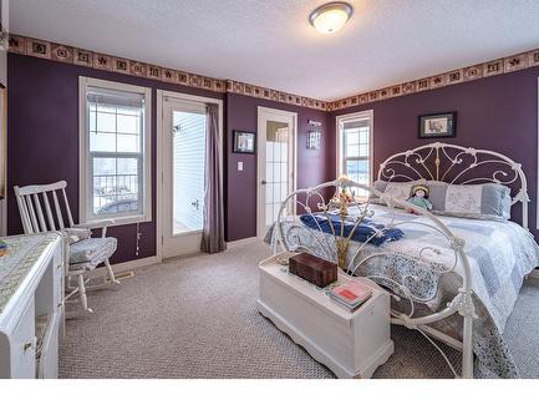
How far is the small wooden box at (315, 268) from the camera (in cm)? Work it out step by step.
Edges: (288, 260), (337, 279)
Real size ~ 35.7 cm
Size in pixels = sqrt((337 - 288)**2 + (279 - 260)**2) = 53 px
Focal length ~ 250 px
Distance = focal length * real size / size in pixels = 250 * 35.7 / 53 = 168.4 cm
